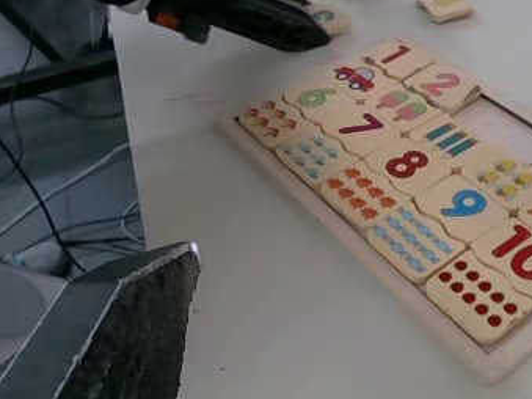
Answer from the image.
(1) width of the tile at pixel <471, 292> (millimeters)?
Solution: 36 millimeters
